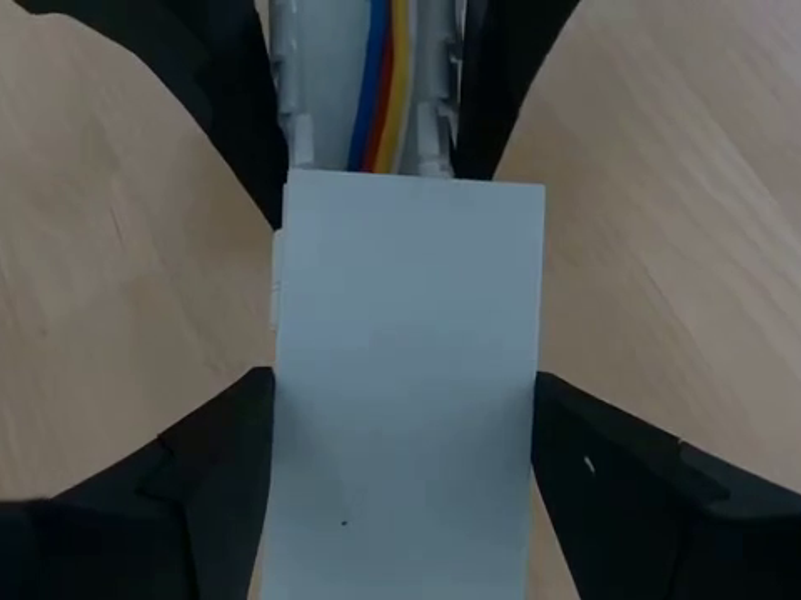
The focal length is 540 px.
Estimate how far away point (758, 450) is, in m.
0.164
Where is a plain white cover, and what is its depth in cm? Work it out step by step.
Location: (411, 265)
Edge pixels: (278, 384), (531, 396)
Apparent size = √((531 − 278)² + (396 − 384)²) = 253 px
Actual size ≈ 4.7 cm
Depth = focal length × actual size / apparent size = 540 × 4.7 / 253 = 10.0 cm
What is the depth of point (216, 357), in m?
0.186
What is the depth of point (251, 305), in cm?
18.8
